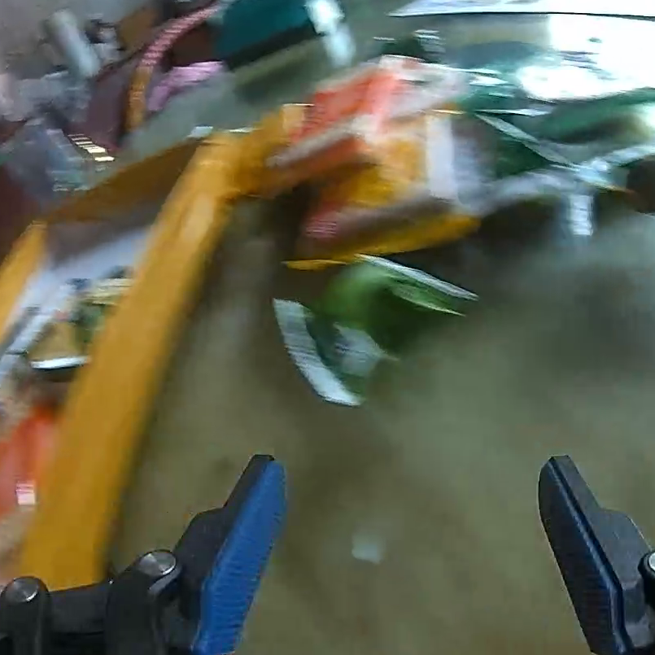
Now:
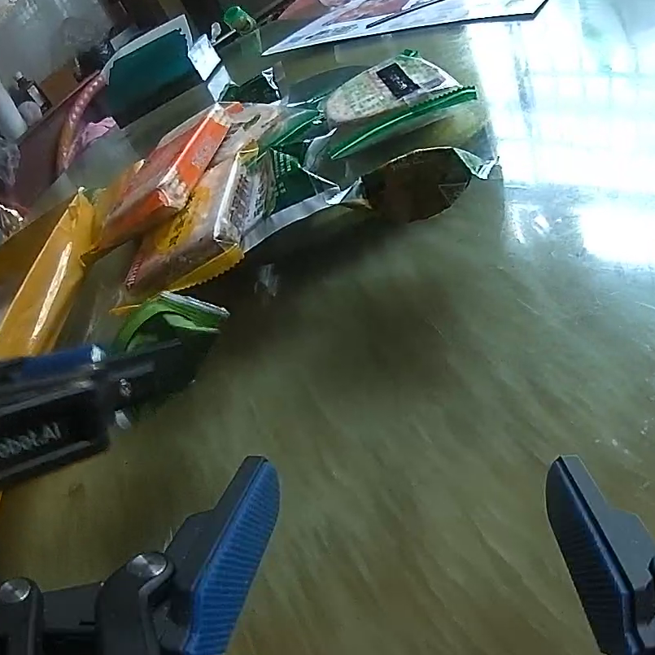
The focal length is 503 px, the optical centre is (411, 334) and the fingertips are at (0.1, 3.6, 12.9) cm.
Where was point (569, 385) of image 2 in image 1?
out of view
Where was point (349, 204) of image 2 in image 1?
[602, 187]
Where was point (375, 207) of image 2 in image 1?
[634, 195]
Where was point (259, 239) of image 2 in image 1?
[492, 209]
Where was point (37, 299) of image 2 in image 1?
[177, 243]
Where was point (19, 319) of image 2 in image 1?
[163, 260]
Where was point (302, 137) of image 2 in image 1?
[502, 107]
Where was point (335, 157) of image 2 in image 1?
[551, 133]
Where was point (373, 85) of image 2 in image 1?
[568, 67]
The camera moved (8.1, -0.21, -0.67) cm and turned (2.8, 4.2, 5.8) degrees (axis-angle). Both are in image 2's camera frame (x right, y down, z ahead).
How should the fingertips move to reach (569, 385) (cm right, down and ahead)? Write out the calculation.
In image 1: out of view, so can't triangulate
Depth by eye: about 16.9 cm
Right of the camera: about 5.5 cm
Down from the camera: about 1.8 cm
Offset = (right, down, depth) - fingertips = (5.5, 1.8, 16.9) - (0.1, 3.6, 12.9) = (5.4, -1.8, 4.0) cm
Between the fingers? no
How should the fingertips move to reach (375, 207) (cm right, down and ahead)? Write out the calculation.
In image 1: (634, 195)
Lens distortion: too large to triangulate
Depth by eye: about 19.4 cm
Right of the camera = (x - centre x) * depth / focal length = (375 - 411) * 19.4 / 503 = -1.4 cm
Down from the camera = (y - centre y) * depth / focal length = (207 - 334) * 19.4 / 503 = -4.9 cm
Offset = (right, down, depth) - fingertips = (-1.4, -4.9, 19.4) - (0.1, 3.6, 12.9) = (-1.5, -8.5, 6.5) cm
Between the fingers? no
